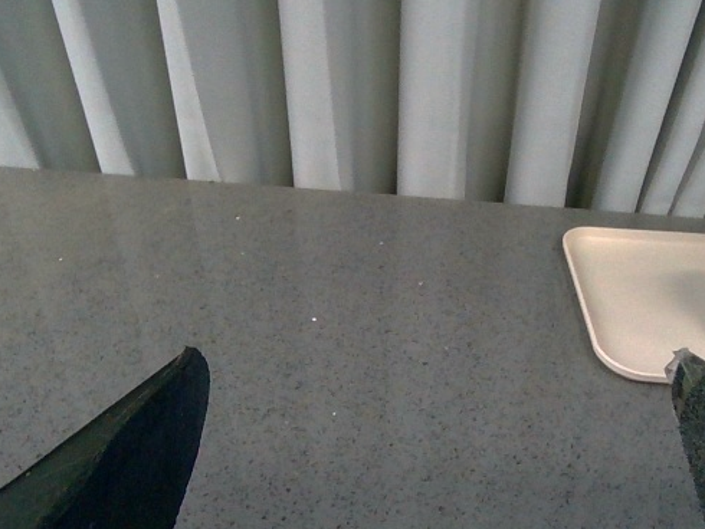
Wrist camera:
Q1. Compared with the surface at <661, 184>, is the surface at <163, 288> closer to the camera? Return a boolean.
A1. true

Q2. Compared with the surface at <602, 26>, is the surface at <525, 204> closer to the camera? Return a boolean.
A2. false

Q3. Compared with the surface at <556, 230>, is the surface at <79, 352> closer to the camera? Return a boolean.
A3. true

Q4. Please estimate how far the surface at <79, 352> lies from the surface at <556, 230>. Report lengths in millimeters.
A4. 477

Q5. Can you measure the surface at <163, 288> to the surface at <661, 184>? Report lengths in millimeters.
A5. 547

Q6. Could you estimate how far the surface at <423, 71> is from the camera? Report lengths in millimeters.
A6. 601

